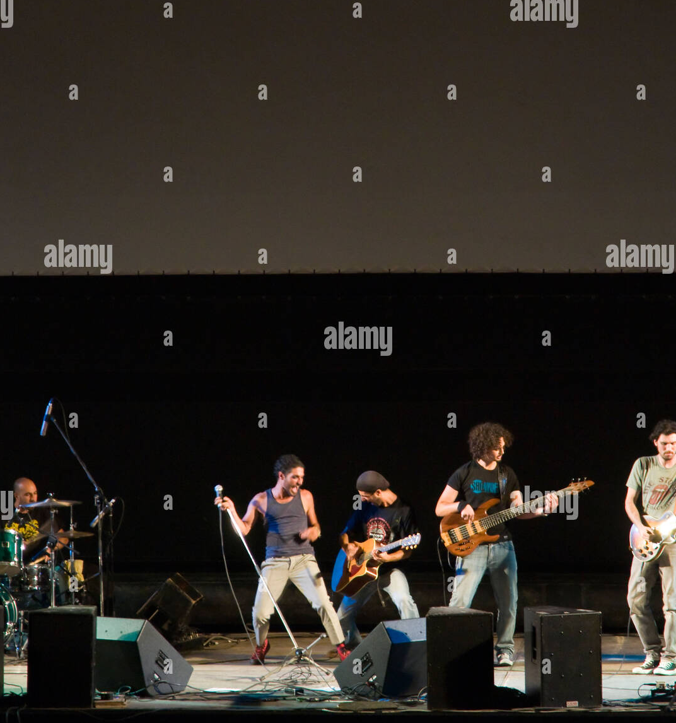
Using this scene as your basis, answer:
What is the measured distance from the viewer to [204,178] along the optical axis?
1032 centimetres

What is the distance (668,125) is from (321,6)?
11.8ft

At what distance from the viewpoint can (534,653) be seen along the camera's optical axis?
6.64 meters

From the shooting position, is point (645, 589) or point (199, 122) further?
point (199, 122)

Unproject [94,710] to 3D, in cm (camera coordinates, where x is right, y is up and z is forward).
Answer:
(-152, -218, 644)

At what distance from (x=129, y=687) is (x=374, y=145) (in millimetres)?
5744

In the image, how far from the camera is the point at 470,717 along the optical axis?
6295 mm

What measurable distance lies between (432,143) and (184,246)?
106 inches

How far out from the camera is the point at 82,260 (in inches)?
413

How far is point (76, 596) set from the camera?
9.75 m

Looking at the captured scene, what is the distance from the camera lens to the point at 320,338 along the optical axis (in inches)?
425

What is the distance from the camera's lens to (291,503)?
873 cm

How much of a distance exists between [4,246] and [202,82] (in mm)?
2595

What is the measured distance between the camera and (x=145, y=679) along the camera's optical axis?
6993 millimetres

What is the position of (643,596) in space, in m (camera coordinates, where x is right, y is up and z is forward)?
(2.32, -1.78, 7.73)

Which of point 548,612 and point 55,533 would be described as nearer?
point 548,612

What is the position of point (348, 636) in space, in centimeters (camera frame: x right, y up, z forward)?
(9, -237, 884)

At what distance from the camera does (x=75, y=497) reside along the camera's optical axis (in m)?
11.1

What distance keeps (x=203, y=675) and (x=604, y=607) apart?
444cm

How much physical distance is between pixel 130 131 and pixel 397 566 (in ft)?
17.3

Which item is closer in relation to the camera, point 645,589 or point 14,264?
point 645,589
